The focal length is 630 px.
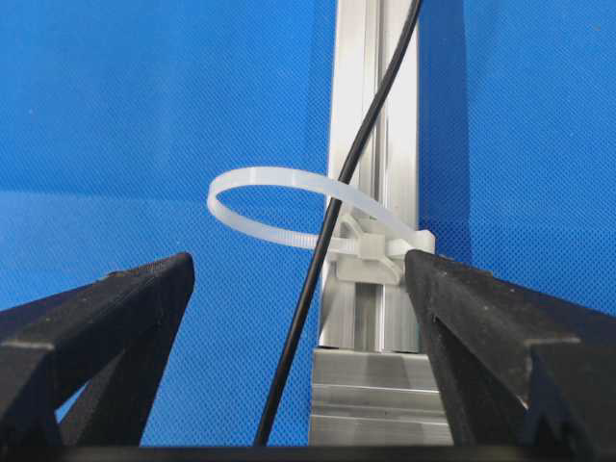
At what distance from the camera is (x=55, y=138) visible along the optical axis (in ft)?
0.802

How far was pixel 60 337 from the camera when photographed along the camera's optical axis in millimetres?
84

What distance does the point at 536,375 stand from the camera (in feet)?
0.264

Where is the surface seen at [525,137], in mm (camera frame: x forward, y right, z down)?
(235, 83, -39)

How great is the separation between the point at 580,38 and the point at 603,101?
30mm

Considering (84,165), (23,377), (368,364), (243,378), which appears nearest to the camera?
(23,377)

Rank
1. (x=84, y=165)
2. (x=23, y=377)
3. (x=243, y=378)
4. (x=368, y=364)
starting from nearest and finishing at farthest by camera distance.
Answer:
(x=23, y=377), (x=368, y=364), (x=243, y=378), (x=84, y=165)

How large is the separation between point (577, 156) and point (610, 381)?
0.177m

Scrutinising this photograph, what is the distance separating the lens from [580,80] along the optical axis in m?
0.243

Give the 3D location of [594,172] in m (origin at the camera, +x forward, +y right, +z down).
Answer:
(0.229, 0.106, -0.025)

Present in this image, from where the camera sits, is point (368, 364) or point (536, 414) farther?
point (368, 364)

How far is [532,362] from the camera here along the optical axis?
0.082m

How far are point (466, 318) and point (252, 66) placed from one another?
17.2cm

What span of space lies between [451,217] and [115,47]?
6.02 inches

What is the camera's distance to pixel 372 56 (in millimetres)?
221

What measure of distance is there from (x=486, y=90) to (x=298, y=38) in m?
0.078

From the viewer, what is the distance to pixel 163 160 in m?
0.239

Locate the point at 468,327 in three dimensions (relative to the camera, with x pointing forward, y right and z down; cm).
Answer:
(10.9, 2.9, 1.5)

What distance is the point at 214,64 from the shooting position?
25.3 cm

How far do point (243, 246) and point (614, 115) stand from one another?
14.9 cm

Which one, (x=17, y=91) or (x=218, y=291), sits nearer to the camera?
(x=218, y=291)

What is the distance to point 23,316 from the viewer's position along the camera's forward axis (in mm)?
93

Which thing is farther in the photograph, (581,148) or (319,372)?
(581,148)
